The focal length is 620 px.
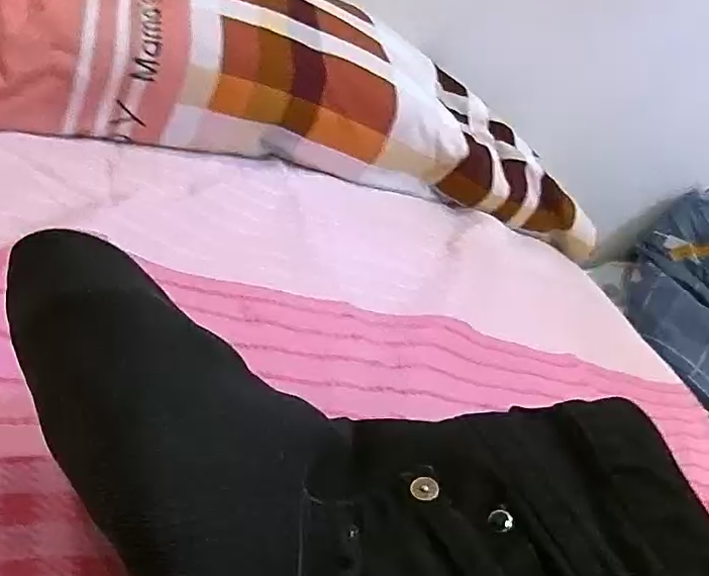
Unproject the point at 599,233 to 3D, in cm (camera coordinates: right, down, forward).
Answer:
(41.8, -11.1, 101.6)

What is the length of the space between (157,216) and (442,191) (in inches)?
13.73

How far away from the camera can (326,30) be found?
505 mm

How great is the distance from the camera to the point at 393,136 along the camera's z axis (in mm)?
557

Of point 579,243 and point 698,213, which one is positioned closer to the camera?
point 579,243

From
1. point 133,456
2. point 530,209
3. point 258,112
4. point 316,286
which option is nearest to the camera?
point 133,456

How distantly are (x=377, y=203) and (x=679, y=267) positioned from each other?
62.8 centimetres

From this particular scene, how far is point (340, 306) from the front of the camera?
0.395 meters

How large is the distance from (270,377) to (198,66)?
249 millimetres

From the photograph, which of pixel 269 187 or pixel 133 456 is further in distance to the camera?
pixel 269 187

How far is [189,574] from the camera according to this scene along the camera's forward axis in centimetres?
9.2

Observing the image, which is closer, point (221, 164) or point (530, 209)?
point (221, 164)

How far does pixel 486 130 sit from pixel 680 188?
1.794 ft

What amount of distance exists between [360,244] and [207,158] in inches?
5.34

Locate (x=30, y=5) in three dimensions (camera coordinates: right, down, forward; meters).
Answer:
(-0.210, -0.216, 0.368)

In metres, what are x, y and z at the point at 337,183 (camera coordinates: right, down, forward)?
(-0.013, -0.094, 0.555)

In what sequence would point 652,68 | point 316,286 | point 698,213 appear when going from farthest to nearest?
point 698,213, point 652,68, point 316,286

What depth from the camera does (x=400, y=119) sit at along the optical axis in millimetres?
553

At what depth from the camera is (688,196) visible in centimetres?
100.8

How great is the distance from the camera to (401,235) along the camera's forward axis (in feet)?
1.759

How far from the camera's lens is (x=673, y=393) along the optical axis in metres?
0.622

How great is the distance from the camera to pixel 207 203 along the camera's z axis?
0.417 metres

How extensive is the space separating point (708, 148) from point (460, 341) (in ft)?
2.725
